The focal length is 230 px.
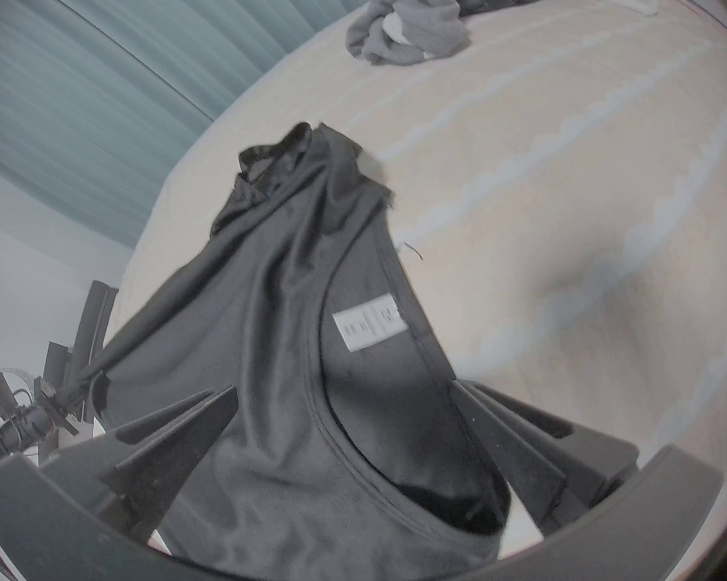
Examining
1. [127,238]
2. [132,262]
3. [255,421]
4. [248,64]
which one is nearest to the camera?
[255,421]

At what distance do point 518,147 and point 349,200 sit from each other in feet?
0.363

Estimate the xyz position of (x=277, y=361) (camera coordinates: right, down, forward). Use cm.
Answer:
(-5.3, 4.5, 13.9)

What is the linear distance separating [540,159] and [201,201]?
0.484m

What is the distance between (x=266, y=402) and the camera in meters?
0.130

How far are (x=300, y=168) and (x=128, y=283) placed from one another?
2.494 ft

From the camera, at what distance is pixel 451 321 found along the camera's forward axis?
4.25 inches

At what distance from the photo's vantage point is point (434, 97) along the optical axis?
159mm

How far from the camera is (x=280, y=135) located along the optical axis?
27.8 cm

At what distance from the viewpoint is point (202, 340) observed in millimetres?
174

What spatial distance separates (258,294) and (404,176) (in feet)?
0.421

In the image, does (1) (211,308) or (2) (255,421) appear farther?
(1) (211,308)

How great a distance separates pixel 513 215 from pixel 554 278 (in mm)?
38

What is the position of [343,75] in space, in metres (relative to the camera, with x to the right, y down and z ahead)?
(-0.021, -0.315, 0.264)

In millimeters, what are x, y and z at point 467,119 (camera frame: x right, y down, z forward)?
(78, -120, 137)

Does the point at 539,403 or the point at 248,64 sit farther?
the point at 248,64

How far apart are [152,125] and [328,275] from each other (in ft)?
5.825

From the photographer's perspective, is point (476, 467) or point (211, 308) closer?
point (476, 467)

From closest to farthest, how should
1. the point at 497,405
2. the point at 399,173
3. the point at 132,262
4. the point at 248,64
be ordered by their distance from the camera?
the point at 497,405, the point at 399,173, the point at 132,262, the point at 248,64

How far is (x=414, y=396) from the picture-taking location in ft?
0.333

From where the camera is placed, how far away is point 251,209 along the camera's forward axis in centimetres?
20.3

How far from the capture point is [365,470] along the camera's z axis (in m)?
0.097

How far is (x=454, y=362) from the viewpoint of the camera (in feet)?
0.334
